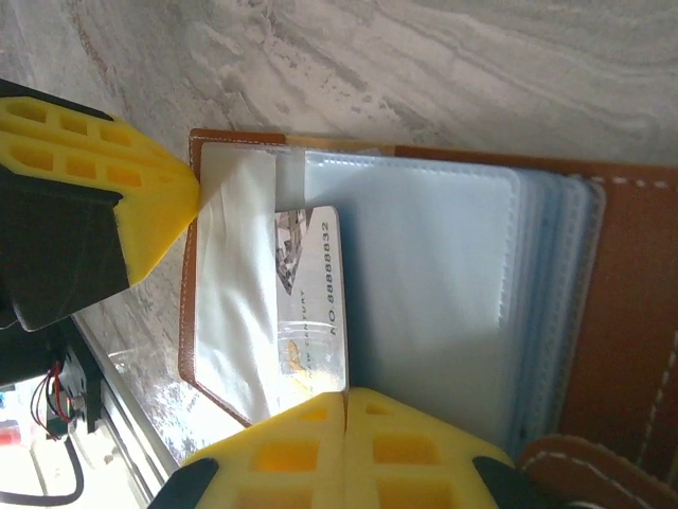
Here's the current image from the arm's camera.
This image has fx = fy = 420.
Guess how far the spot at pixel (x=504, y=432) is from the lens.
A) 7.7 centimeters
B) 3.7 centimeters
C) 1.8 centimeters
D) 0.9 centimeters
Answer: A)
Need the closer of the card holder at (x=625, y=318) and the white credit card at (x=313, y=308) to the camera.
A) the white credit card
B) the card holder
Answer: B)
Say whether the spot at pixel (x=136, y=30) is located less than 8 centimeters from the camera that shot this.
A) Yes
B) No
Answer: B)
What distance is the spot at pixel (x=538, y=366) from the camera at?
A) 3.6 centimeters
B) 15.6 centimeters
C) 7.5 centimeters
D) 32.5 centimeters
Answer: C)
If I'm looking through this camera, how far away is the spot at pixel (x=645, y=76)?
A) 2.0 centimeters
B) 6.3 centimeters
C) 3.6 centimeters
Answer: B)
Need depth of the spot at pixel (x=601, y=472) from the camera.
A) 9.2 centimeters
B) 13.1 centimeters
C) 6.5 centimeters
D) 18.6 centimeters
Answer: C)
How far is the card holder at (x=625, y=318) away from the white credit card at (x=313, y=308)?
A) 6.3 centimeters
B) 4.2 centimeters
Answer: A)
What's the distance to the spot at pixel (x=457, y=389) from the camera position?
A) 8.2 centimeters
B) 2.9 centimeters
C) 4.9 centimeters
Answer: A)
